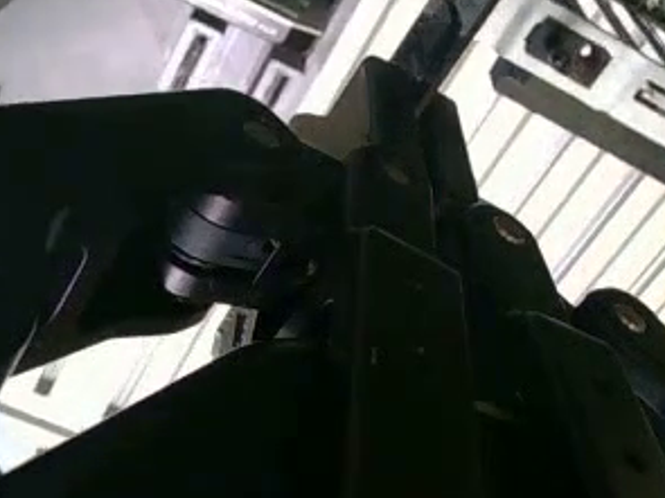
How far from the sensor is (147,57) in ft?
1.229

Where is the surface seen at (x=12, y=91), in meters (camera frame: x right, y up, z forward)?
(-0.139, 0.069, 0.387)

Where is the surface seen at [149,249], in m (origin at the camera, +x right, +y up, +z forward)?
(-0.021, 0.000, 0.104)

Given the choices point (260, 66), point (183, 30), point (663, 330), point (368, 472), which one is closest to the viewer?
point (368, 472)

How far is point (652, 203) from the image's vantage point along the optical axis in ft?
1.353

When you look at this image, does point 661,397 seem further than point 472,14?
No

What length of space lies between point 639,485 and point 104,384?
1.469ft

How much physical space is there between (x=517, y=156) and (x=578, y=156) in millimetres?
28

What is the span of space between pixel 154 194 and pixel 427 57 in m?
0.070

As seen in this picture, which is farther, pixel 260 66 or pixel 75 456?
pixel 260 66

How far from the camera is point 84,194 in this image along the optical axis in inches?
3.50

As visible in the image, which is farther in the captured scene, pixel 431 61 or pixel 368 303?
pixel 431 61

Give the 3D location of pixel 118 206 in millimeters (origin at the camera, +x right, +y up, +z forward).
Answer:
(-22, 4, 92)

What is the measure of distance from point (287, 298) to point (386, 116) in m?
0.036

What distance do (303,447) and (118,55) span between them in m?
0.324

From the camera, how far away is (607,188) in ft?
1.343

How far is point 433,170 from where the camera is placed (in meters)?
0.135

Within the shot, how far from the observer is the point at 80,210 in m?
0.088

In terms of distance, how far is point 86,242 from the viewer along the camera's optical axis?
0.091m

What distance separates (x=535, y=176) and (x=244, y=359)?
34.1cm

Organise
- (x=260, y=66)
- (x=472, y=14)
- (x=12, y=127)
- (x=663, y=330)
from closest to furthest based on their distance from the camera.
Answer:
(x=12, y=127), (x=663, y=330), (x=472, y=14), (x=260, y=66)

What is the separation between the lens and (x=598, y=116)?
235mm

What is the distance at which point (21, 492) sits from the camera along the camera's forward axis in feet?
0.213
